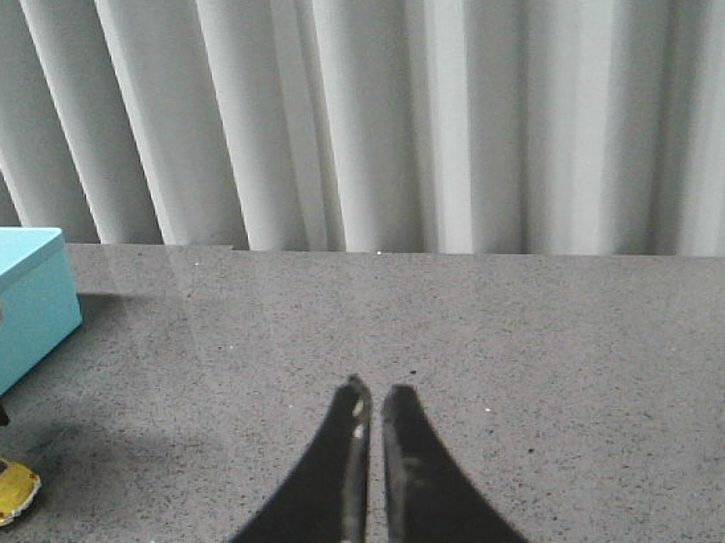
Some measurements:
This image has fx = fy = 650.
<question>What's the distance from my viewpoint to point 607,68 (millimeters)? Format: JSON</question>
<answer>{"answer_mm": 585}</answer>
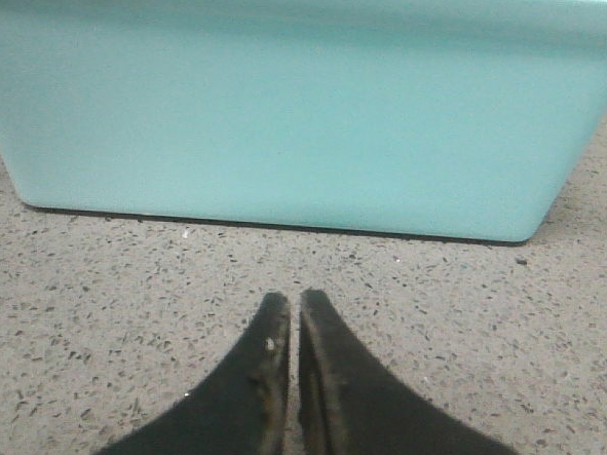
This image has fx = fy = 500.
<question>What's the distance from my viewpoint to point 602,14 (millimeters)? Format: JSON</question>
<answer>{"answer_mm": 153}</answer>
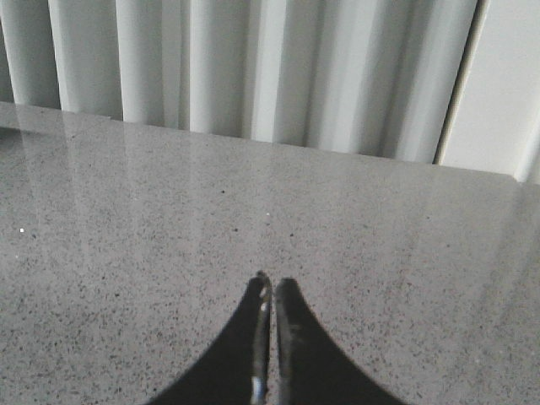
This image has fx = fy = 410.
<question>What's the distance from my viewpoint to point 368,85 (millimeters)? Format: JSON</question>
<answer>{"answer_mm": 644}</answer>
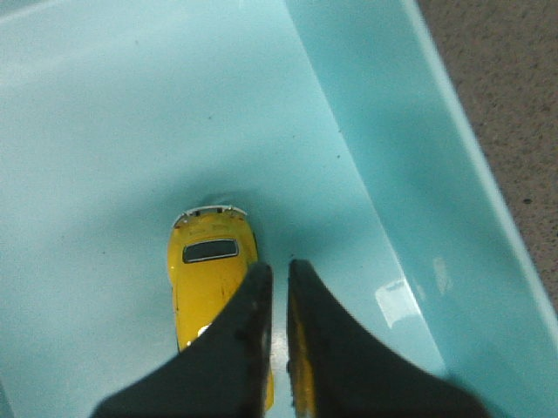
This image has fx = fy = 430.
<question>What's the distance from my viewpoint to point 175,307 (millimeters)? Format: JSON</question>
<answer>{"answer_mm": 205}</answer>
